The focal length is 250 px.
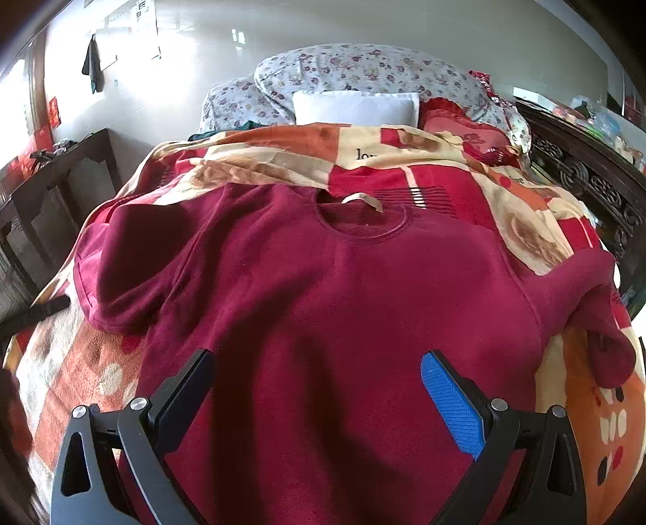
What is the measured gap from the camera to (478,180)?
340 millimetres

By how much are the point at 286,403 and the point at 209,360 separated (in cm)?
6.9

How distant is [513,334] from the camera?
137mm

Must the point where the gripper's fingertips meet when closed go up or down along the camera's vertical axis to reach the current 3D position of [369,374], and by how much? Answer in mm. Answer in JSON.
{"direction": "down", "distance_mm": 29}

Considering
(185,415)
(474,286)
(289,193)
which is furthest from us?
(289,193)

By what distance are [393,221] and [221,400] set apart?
0.227 metres

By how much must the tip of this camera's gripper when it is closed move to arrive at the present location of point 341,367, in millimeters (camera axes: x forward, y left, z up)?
(36, -15, -25)

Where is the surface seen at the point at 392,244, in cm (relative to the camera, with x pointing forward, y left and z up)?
(21.5, -6.7, 3.0)

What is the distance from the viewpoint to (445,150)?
0.400m

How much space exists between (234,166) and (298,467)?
371mm

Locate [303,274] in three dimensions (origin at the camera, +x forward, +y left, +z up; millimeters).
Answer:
(211, 13, 3)

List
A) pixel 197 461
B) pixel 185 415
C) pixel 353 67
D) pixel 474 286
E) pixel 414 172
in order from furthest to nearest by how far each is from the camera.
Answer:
pixel 353 67
pixel 414 172
pixel 474 286
pixel 197 461
pixel 185 415

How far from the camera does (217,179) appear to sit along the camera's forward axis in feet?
1.098

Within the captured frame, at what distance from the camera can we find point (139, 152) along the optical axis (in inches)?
43.87

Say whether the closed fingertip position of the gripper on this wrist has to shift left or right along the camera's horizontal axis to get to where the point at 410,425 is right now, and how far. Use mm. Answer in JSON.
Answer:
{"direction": "right", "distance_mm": 58}

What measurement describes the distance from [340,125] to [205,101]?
0.654 meters

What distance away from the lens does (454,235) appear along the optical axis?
0.216 meters

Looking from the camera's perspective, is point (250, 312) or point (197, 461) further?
point (250, 312)

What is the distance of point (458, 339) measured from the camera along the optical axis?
0.154 metres

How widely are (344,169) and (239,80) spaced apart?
718 mm

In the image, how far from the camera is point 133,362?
0.181 metres

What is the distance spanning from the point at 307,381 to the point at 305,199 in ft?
0.599

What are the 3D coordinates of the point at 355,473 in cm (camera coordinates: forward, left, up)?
(11.3, -2.2, -11.6)

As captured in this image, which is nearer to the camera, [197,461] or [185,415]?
[185,415]

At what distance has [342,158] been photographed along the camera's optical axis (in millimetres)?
427

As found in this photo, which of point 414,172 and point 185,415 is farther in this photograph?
point 414,172

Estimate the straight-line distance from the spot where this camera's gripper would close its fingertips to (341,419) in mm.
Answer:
58
